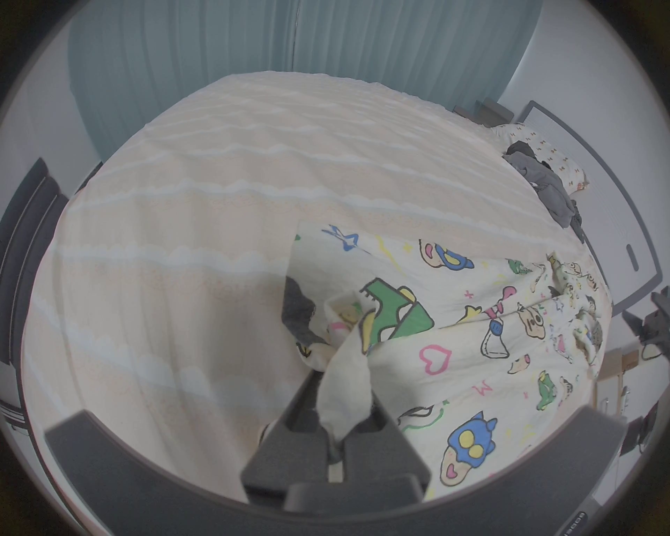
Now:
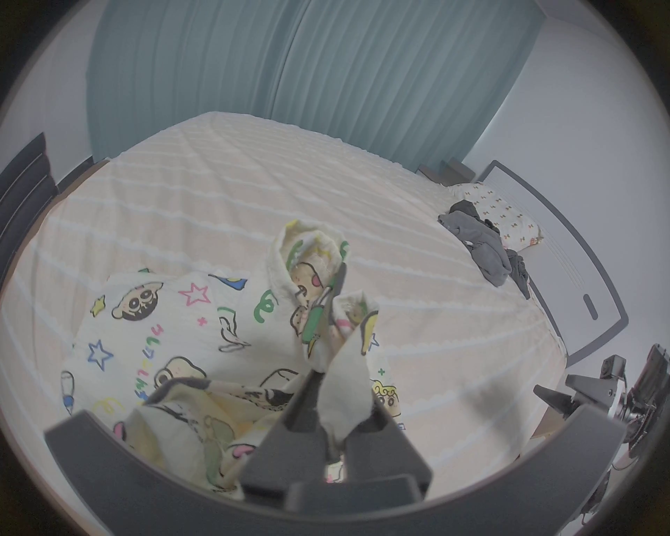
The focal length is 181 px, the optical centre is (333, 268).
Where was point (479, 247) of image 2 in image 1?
[545, 188]
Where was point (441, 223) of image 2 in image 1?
[510, 164]
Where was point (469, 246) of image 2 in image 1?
[535, 187]
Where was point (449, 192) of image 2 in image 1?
[494, 134]
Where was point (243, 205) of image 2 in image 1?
[353, 138]
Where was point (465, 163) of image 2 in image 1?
[501, 103]
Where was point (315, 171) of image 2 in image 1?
[387, 110]
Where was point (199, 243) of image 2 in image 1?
[336, 174]
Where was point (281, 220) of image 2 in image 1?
[401, 152]
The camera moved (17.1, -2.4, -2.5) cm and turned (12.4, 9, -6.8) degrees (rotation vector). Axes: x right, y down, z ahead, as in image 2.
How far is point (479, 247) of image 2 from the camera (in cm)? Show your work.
Match in image 1: (545, 188)
Lens distortion: too large to triangulate
Depth by eye ≈ 52.0 cm
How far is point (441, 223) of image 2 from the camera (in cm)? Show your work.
Match in image 1: (510, 164)
Lens distortion: too large to triangulate
Depth by eye ≈ 58.8 cm
